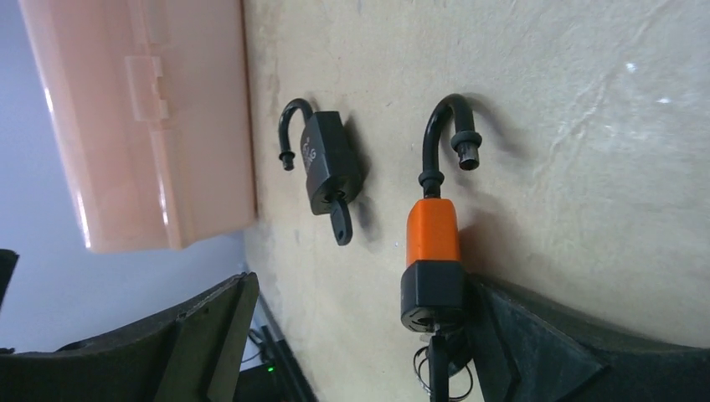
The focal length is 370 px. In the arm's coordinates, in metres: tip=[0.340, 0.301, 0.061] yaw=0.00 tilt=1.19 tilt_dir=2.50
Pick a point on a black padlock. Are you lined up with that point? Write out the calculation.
Black padlock: pixel (333, 176)
Where the gripper would land, going straight down: (444, 252)
Gap right in the picture ≈ -0.066 m
Gap up in the picture ≈ 0.029 m
Picture right, in the arm's axes = (cos(yaw), sin(yaw)) = (cos(0.00), sin(0.00)) = (1.000, 0.000)
Picture up, in the arm's axes = (-sin(yaw), cos(yaw)) = (0.000, 1.000)
Move = gap right · picture right + gap up · picture up = -0.066 · (1.000, 0.000) + 0.029 · (0.000, 1.000) = (-0.066, 0.029) m
New position = tip + move = (0.340, 0.301) + (-0.066, 0.029) = (0.274, 0.330) m
Length of the move = √((-0.066)² + 0.029²) = 0.072 m
Lined up (within 0.02 m)? 0.072 ≥ 0.02, so no
